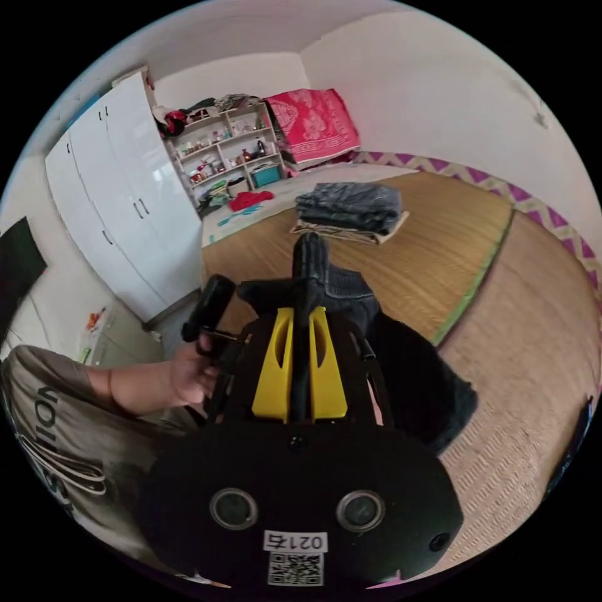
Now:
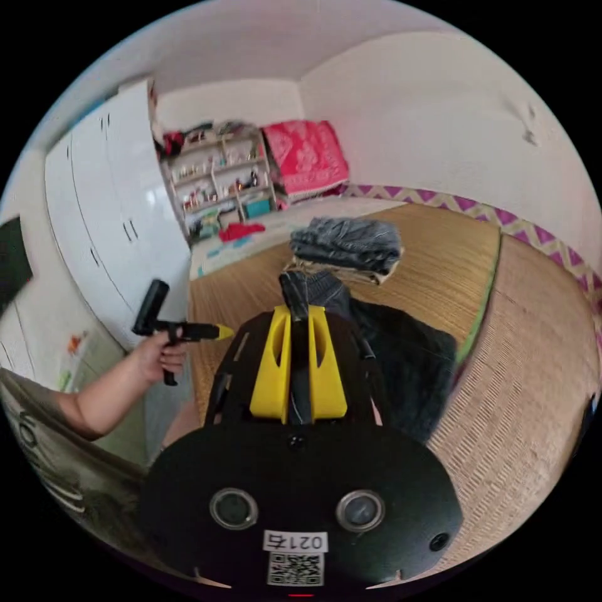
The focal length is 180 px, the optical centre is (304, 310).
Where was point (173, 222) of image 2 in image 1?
[182, 196]
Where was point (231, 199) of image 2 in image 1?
[239, 169]
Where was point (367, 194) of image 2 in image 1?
[378, 161]
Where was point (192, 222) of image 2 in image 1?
[201, 194]
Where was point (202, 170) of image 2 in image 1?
[207, 144]
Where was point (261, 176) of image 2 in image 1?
[268, 145]
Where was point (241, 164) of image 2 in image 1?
[246, 135]
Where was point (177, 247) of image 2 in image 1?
[188, 218]
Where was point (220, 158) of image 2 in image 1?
[225, 131]
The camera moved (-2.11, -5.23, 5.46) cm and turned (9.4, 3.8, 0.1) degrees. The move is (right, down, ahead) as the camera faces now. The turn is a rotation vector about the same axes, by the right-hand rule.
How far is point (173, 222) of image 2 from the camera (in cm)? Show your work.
Match in image 1: (182, 196)
Lens distortion: too large to triangulate
Estimated depth: about 156.4 cm
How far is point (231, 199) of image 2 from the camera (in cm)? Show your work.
Match in image 1: (239, 169)
Lens distortion: too large to triangulate
Estimated depth: about 223.8 cm
